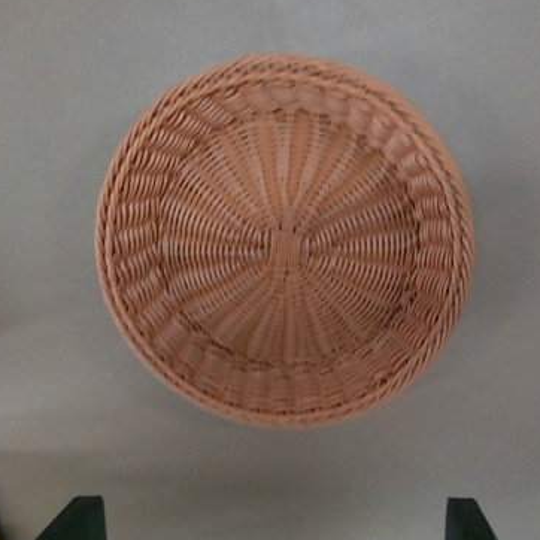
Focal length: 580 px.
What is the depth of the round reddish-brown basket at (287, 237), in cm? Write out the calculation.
Actual size ≈ 28.8 cm
Edges: (115, 155), (454, 324)
Size in pixels = sqrt((454 - 115)^2 + (324 - 155)^2) = 379 px
Depth = focal length * actual size / size in pixels = 580 * 28.8 / 379 = 44.1 cm
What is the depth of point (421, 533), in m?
0.601
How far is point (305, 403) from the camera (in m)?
0.503
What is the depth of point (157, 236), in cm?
48.2
